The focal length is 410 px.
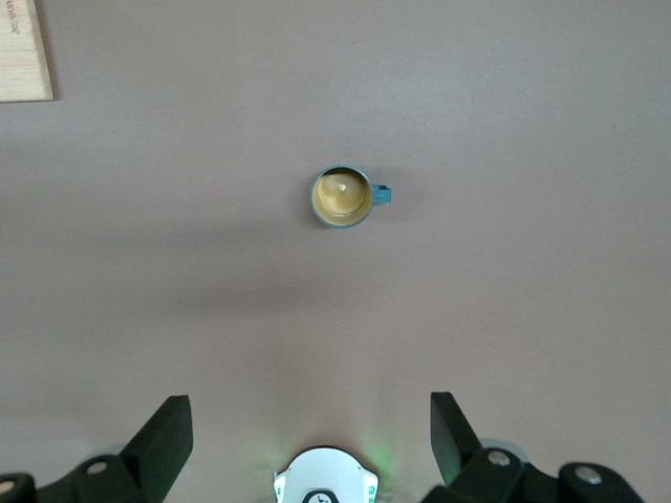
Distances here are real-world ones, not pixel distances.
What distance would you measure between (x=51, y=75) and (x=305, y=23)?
1.231 ft

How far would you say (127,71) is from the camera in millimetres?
579

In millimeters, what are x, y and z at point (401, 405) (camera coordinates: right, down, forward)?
(108, 260, 693)

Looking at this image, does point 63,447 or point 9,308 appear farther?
point 63,447

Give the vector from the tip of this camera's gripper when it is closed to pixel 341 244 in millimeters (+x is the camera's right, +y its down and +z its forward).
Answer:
(16, -73, 466)

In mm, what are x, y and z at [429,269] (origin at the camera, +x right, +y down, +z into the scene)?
(143, 26, 635)

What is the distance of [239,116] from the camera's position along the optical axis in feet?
1.93

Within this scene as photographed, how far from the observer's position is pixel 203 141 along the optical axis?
0.60m

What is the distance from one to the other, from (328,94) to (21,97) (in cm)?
44.6

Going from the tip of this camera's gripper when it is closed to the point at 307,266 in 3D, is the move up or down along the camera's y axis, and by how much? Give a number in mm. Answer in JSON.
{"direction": "up", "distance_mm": 38}

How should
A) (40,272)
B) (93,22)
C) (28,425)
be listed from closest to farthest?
(93,22) < (40,272) < (28,425)

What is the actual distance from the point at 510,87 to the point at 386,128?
0.18 metres

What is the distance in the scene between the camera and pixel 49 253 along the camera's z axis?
646mm

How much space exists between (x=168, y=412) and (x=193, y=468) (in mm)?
725

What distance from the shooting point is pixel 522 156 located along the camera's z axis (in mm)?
590

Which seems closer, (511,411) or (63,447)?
(511,411)

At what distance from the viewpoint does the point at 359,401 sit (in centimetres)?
69.4

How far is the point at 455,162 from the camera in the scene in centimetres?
59.5

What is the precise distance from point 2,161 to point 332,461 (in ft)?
2.35

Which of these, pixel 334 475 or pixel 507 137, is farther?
pixel 334 475

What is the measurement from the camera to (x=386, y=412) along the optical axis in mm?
697

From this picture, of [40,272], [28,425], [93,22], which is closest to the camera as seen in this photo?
[93,22]

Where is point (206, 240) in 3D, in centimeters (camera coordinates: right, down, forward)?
(-20.7, -2.0, 63.4)

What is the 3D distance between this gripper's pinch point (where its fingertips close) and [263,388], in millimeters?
568

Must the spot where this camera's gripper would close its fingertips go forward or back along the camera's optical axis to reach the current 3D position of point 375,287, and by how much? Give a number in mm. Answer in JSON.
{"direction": "forward", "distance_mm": 481}

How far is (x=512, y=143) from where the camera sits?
586 millimetres

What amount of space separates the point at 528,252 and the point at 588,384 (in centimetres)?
25.9
